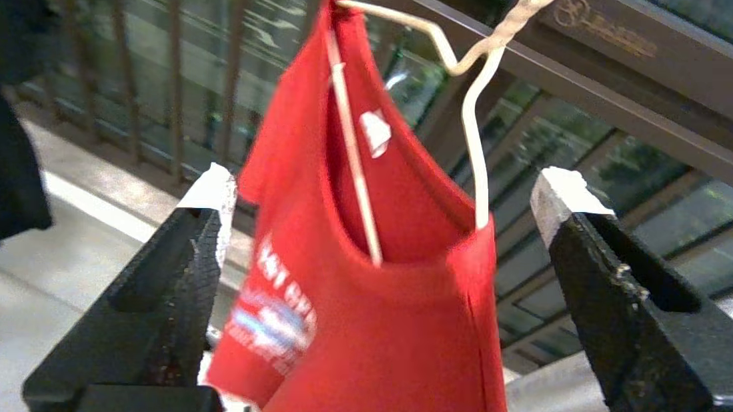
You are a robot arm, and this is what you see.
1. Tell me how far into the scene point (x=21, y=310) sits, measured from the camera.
Close to 109.4cm.
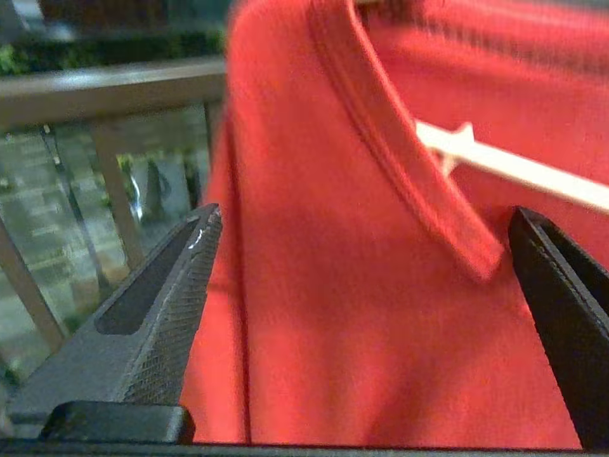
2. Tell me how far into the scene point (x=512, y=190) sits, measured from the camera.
Close to 13.5cm.
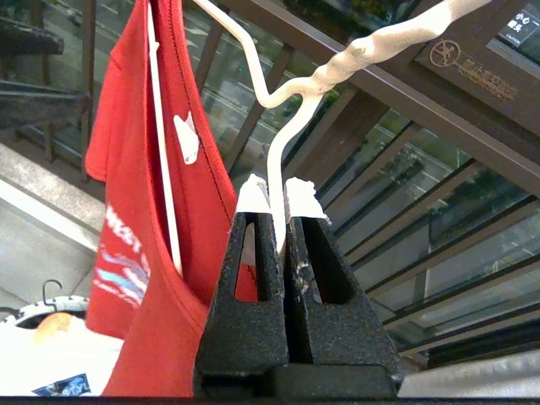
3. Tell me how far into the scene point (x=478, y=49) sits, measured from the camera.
Close to 53.3cm.
